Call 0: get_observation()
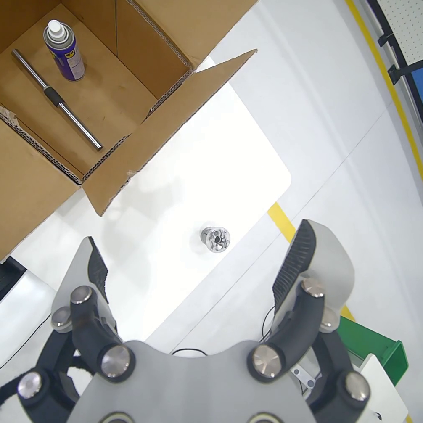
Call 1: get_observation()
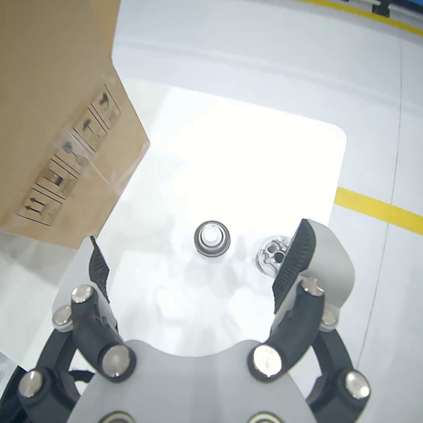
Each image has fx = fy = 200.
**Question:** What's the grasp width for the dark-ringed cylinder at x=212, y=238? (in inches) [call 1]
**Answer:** About 1.6 inches.

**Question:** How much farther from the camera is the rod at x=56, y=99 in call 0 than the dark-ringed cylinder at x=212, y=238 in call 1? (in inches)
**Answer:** 5.3 inches.

